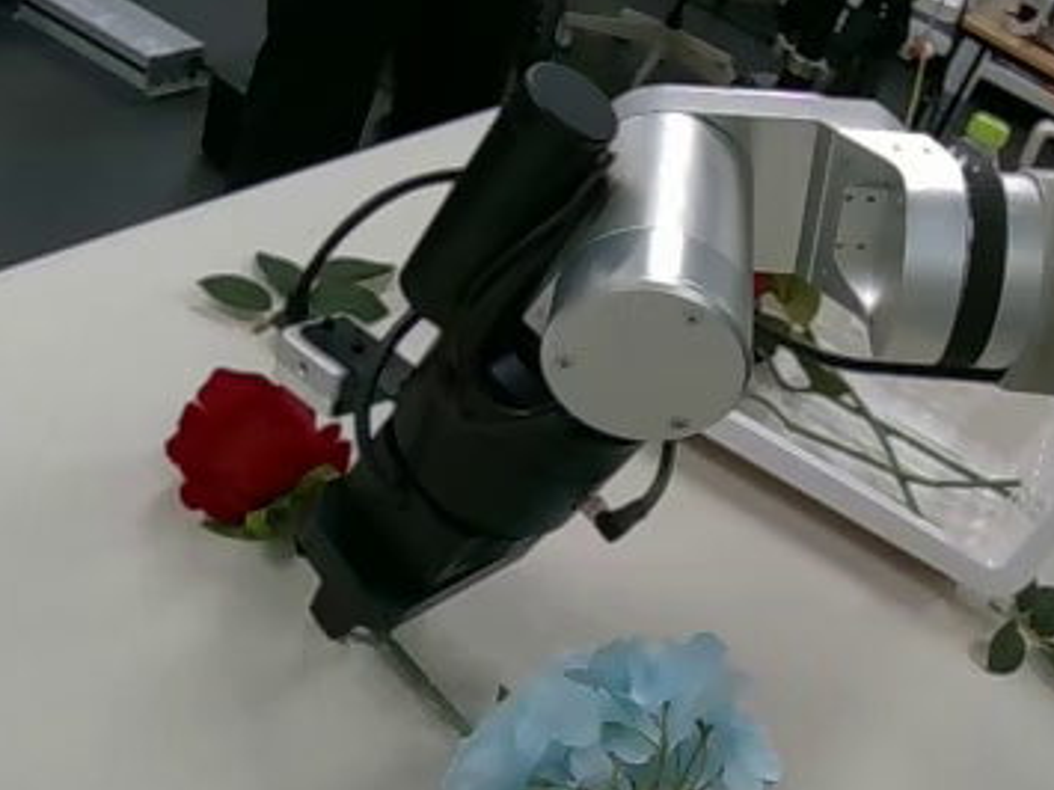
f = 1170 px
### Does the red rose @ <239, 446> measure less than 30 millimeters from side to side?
No.

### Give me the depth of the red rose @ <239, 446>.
From where the picture was taken, the red rose @ <239, 446> is about 555 millimeters away.

